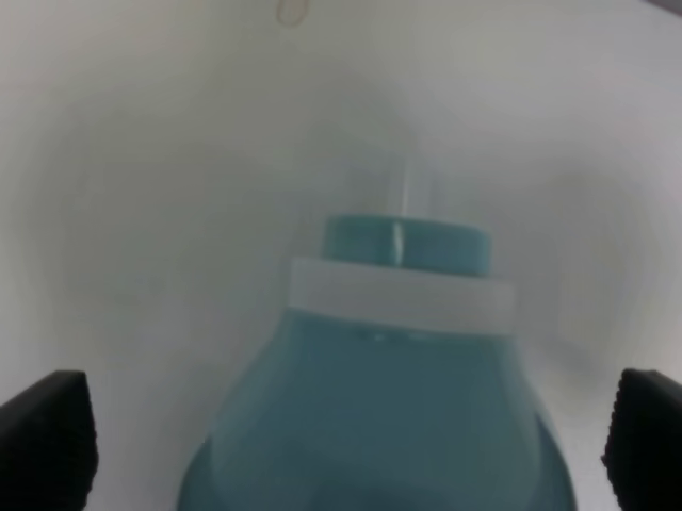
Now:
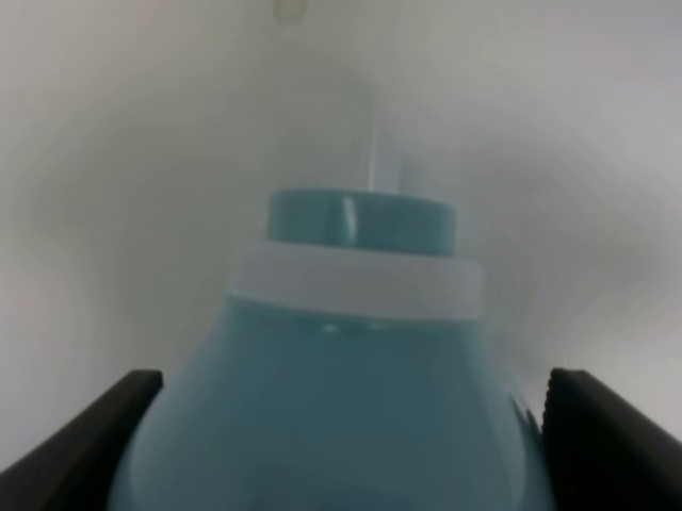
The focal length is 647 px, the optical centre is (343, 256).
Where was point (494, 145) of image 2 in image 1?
[492, 145]
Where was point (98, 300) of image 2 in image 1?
[84, 291]
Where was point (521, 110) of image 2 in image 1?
[520, 111]
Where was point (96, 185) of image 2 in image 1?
[85, 174]
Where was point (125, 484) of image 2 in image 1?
on the gripper
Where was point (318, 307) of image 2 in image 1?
[308, 304]
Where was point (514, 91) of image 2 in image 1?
[513, 91]
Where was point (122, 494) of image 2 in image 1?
on the gripper
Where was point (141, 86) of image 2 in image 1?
[134, 74]
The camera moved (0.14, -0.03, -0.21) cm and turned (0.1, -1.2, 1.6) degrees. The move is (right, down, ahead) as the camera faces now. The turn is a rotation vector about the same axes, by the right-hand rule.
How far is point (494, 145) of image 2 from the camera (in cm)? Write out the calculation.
In image 1: (492, 145)
Lens distortion: small
Without the rotation = (492, 145) rotated by (-0.1, 1.2, -1.6) degrees = (503, 141)
Shift in x = 503 - 494 = 9 px, too small to triangulate
Depth by eye ~ 14.8 cm
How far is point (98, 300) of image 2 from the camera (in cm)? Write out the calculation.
In image 1: (84, 291)
Lens distortion: small
Without the rotation = (84, 291) rotated by (-0.1, 1.2, -1.6) degrees = (101, 299)
Shift in x = 101 - 98 = 3 px, too small to triangulate
Depth by eye ~ 16.2 cm
